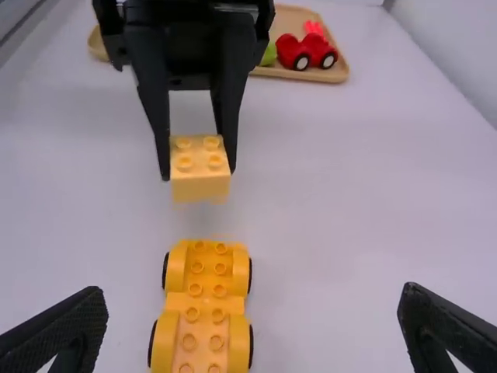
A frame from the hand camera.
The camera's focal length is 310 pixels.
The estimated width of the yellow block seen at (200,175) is 1.2 inches.
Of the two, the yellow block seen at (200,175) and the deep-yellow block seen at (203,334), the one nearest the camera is the yellow block.
